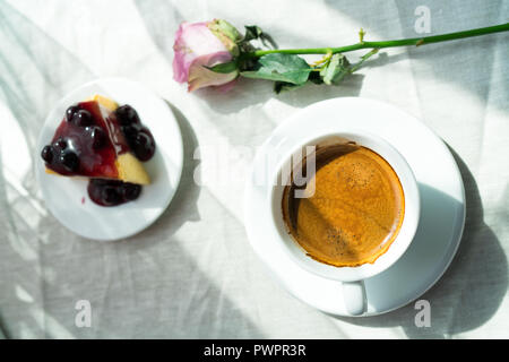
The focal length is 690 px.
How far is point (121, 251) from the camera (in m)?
0.547
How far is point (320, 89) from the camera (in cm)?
51.4
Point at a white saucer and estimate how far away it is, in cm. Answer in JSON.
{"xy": [430, 188], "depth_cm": 46.2}
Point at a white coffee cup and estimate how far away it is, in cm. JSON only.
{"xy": [364, 269], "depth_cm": 42.4}
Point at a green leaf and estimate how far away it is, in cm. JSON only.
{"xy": [281, 69], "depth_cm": 49.7}
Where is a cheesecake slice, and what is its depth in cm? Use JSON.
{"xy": [100, 143], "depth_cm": 50.6}
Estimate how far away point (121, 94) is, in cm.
52.9
